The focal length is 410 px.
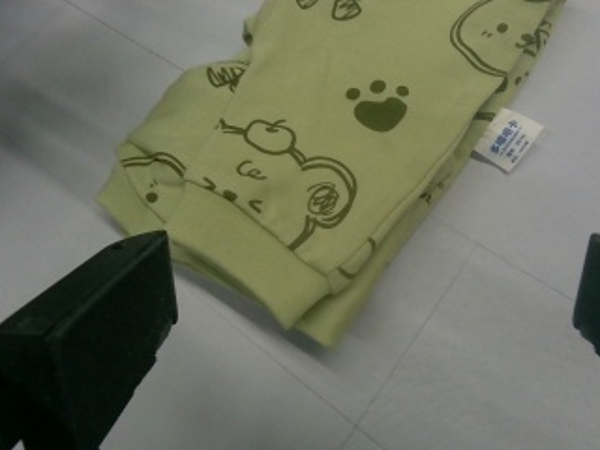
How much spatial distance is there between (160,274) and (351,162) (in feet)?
0.345

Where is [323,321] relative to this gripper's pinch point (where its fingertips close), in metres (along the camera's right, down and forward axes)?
(-0.010, 0.027, 0.039)

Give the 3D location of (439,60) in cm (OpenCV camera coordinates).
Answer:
(6.5, -7.7, 18.5)

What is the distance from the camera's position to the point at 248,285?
0.478 feet

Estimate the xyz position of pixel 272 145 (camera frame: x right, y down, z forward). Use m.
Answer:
(-0.011, -0.033, 0.172)

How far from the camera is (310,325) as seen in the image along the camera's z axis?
0.150 meters

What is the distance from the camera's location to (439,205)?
0.604ft

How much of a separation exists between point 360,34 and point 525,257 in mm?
131

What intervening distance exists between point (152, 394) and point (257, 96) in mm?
139

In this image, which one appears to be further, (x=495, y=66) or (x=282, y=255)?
(x=495, y=66)

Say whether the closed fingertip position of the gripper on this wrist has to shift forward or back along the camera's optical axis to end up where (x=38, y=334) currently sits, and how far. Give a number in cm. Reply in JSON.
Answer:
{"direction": "back", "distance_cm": 5.4}

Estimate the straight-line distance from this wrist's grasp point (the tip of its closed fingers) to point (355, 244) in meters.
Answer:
0.038

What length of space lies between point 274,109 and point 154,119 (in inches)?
2.23

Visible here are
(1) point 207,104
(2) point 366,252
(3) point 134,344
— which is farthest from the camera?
(1) point 207,104

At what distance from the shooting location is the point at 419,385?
160 millimetres

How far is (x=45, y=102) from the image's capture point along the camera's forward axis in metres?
0.256

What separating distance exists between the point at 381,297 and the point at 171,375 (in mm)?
98

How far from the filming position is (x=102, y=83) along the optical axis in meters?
0.253

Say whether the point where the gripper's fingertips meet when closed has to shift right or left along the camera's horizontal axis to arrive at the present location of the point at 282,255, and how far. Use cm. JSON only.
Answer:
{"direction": "left", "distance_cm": 2.5}

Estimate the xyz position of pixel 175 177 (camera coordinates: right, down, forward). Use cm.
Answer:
(-5.3, -2.0, 17.8)

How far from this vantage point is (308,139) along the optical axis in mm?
175

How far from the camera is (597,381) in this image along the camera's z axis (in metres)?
0.147

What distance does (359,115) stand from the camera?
182 millimetres

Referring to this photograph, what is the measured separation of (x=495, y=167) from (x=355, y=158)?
0.231ft

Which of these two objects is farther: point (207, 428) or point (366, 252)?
point (207, 428)

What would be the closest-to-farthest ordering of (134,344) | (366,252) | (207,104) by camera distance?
(134,344), (366,252), (207,104)

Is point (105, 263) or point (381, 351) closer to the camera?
point (105, 263)
